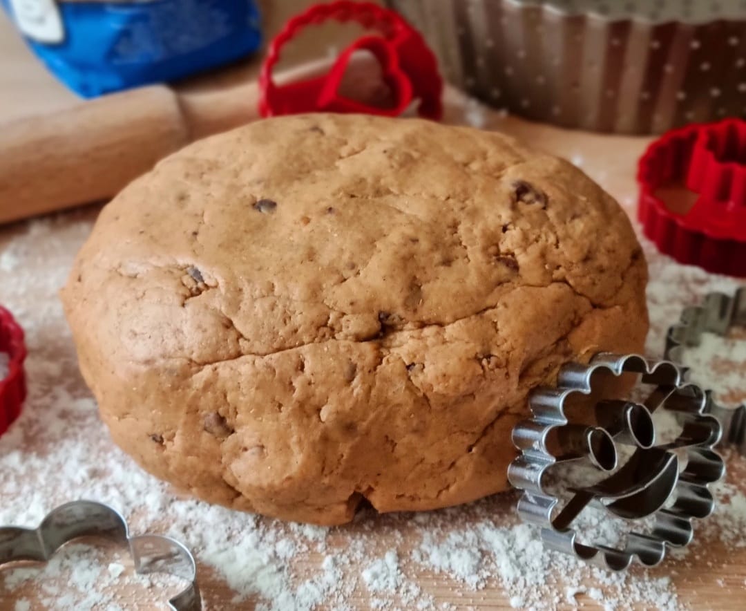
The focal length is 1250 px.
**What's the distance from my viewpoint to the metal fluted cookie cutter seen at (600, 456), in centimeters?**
27.8 cm

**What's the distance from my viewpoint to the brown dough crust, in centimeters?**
28.8 cm

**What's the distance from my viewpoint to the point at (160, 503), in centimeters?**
31.3 cm

